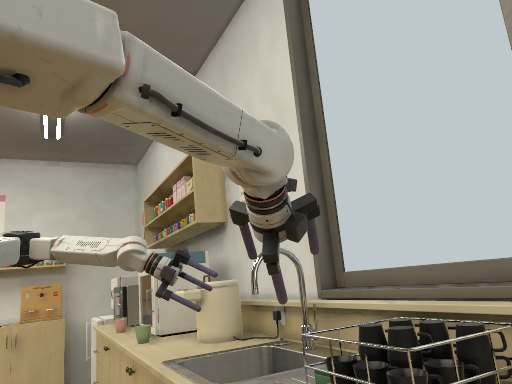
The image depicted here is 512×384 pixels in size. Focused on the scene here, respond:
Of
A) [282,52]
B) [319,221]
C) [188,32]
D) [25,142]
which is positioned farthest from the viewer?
[25,142]

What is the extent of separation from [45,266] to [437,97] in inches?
163.82

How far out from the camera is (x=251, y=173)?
50.6 cm

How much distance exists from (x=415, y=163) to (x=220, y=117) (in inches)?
39.80

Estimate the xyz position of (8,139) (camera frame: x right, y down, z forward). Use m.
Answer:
(-2.457, -0.521, 3.921)

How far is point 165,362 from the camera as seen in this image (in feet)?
4.466

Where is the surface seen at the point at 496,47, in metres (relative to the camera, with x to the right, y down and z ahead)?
(0.633, -0.381, 1.040)

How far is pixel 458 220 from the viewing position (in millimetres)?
1128

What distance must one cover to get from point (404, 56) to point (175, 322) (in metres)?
1.689

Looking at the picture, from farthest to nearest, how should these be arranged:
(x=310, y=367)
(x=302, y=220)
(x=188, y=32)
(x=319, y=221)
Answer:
1. (x=188, y=32)
2. (x=319, y=221)
3. (x=310, y=367)
4. (x=302, y=220)

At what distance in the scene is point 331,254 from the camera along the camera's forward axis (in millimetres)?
1615

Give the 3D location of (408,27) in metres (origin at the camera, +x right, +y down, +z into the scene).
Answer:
(0.503, -0.543, 1.303)

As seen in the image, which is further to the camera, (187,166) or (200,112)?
(187,166)

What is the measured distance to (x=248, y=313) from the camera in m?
1.999

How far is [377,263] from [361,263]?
3.27 inches

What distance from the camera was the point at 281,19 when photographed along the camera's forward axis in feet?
6.204

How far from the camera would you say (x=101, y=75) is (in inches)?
11.55

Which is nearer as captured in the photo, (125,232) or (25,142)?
(25,142)

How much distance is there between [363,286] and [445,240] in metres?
0.389

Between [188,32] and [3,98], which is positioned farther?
[188,32]

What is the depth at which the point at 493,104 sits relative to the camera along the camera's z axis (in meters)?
1.044

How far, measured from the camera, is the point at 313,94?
5.766 feet

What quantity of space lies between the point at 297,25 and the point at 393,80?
26.47 inches
